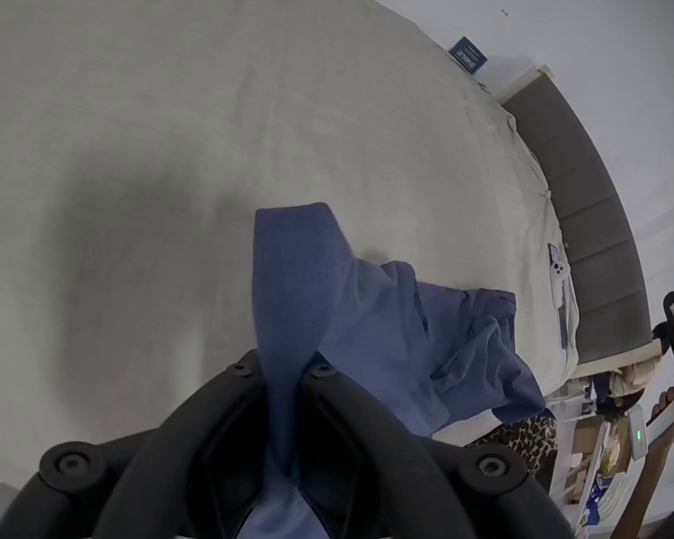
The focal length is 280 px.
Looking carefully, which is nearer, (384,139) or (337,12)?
(384,139)

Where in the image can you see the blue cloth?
(287, 363)

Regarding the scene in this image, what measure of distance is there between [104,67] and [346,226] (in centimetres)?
28.1

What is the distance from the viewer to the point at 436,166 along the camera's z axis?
41.3 cm

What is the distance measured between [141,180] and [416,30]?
1074 millimetres

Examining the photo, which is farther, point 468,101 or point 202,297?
point 468,101

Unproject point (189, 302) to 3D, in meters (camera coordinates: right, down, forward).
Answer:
(-0.096, 0.024, 0.169)

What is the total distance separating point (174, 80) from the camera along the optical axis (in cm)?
18.7

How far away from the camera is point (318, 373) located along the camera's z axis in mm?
93

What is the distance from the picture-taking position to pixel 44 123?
4.43 inches

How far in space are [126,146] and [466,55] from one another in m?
1.338

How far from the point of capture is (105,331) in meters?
0.132

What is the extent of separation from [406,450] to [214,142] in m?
0.237

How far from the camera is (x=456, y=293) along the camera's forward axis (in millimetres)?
343

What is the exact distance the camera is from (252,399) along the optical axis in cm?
7.9

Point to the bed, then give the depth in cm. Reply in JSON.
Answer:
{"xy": [115, 105], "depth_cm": 15.2}

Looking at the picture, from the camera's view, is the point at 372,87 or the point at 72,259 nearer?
the point at 72,259

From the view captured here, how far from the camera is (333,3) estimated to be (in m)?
0.440

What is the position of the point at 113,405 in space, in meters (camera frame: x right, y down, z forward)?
(-0.130, 0.092, 0.125)
